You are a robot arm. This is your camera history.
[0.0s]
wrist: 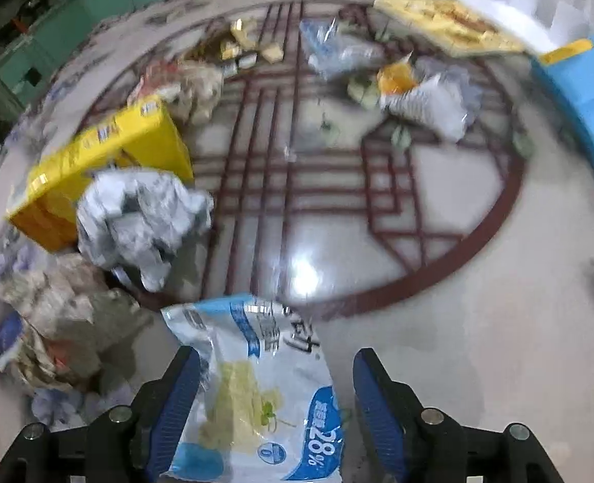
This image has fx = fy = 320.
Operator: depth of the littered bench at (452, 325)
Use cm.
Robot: Roughly 14.7 cm
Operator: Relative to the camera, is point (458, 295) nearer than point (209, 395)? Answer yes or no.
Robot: No
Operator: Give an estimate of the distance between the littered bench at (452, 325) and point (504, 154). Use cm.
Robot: Roughly 14.1 cm
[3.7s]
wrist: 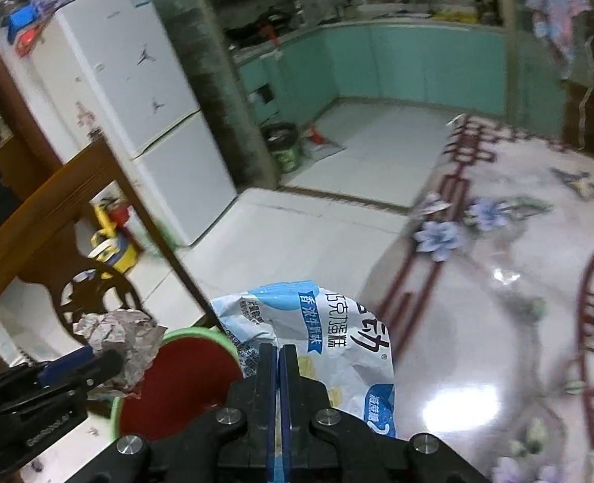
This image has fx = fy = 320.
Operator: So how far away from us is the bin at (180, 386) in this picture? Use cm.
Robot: Roughly 49.1 cm
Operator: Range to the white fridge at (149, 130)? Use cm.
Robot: Roughly 131.7 cm
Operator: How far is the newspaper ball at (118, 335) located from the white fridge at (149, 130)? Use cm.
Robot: Roughly 138.2 cm
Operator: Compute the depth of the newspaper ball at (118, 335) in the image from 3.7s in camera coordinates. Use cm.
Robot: Roughly 20.6 cm
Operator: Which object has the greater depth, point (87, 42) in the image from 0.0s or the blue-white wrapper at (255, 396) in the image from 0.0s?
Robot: Point (87, 42) in the image from 0.0s
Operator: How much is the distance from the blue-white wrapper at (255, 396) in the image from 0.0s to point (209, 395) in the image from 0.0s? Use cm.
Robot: Roughly 2.2 cm
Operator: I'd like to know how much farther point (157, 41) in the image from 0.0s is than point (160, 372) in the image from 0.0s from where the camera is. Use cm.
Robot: Roughly 20.2 cm
